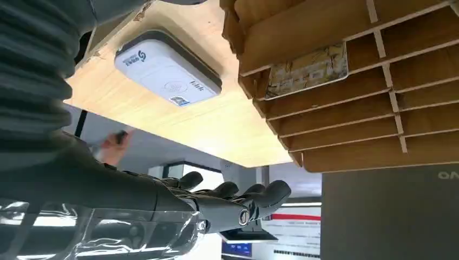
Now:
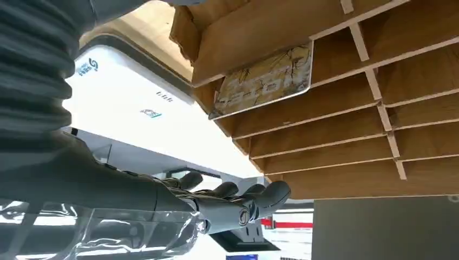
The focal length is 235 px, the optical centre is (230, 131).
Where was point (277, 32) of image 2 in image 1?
[316, 34]
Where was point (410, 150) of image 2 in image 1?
[411, 128]
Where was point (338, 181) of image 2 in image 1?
[350, 156]
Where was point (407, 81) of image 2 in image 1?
[412, 73]
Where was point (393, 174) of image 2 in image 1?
[396, 149]
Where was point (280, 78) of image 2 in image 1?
[322, 68]
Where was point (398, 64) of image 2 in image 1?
[405, 60]
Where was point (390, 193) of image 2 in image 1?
[394, 163]
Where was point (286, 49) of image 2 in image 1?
[323, 47]
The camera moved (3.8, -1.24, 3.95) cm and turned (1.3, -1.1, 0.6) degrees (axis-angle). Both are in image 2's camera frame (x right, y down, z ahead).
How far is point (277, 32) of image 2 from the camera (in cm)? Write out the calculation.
In image 1: (316, 34)
Lens distortion: small
With the camera's turn undone = (316, 34) rotated by (-1.3, 1.1, -0.6) degrees = (319, 39)
Parallax in x = 319 − 277 = 42 px
Pixels from centre = 319 − 230 = 89 px
Depth = (focal length × move right − pixels from centre × move ahead) ÷ parallax = (235 × 3.8 − 89 × 3.95) ÷ 42 = (893 − 351.55) ÷ 42 = 541.45 ÷ 42 = 12.9 cm
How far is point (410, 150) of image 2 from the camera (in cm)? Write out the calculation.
In image 1: (411, 128)
Lens distortion: small
With the camera's turn undone = (411, 128) rotated by (-1.3, 1.1, -0.6) degrees = (418, 131)
Parallax in y = 131 − 150 = -19 px
Pixels from centre = 131 − 131 = 0 px
Depth = (focal length × move down − pixels from centre × move ahead) ÷ parallax = (235 × (-1.24) − 0 × 3.95) ÷ (-19) = (-291.4 − 0) ÷ (-19) = -291.4 ÷ (-19) = 15.3 cm
